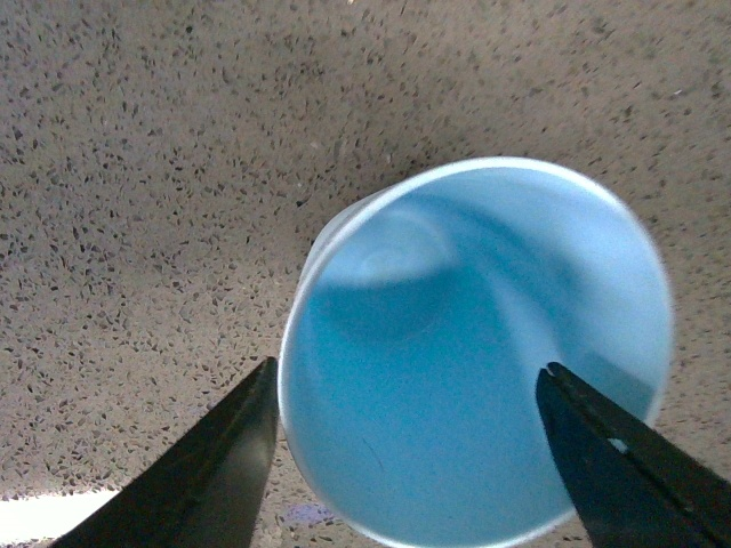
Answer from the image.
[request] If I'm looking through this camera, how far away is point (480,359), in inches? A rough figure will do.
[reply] About 6 inches
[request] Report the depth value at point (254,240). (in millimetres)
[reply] About 164 millimetres
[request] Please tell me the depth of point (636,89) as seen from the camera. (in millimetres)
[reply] About 169 millimetres
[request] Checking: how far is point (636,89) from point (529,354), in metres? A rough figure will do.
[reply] About 0.12 metres
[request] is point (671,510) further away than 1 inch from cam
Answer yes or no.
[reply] Yes
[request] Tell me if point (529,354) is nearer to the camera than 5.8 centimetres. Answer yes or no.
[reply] No
